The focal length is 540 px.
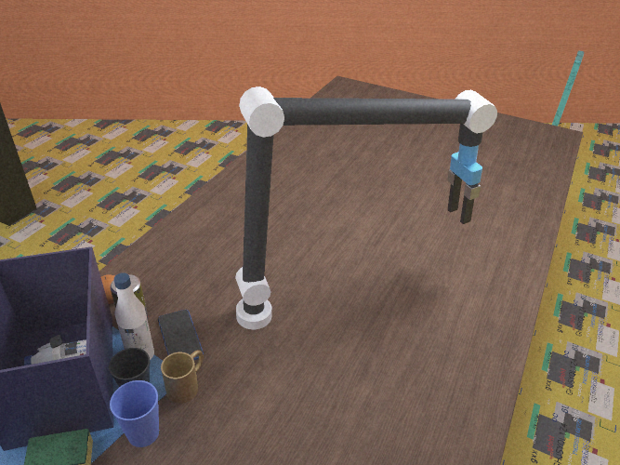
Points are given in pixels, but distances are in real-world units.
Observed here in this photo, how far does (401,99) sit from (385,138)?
38.13 inches

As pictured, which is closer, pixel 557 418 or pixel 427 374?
pixel 427 374

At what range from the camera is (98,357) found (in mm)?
999

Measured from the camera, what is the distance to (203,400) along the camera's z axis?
1.110 m

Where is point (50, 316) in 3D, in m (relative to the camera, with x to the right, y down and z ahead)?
(-0.589, 0.191, 1.213)

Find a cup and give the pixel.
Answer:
[136,405]

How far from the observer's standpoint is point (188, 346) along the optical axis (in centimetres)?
120.8

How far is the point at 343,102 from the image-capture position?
1011 mm

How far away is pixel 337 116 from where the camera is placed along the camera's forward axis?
3.305ft

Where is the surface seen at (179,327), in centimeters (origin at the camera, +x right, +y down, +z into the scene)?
(-30.3, 22.2, 125.0)

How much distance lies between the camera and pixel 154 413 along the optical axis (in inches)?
38.58

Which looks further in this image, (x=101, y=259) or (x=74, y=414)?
(x=101, y=259)

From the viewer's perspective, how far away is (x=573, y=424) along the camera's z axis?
1921mm

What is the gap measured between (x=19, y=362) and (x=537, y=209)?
58.45 inches

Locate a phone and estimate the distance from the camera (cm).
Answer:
[179, 333], 123.7 cm

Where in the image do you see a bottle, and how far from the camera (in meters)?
(131,317), 1.085 meters

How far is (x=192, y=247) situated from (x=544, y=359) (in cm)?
148.3

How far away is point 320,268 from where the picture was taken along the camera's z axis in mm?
1444

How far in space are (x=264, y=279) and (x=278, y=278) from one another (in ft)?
0.633

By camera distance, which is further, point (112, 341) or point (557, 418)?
point (557, 418)
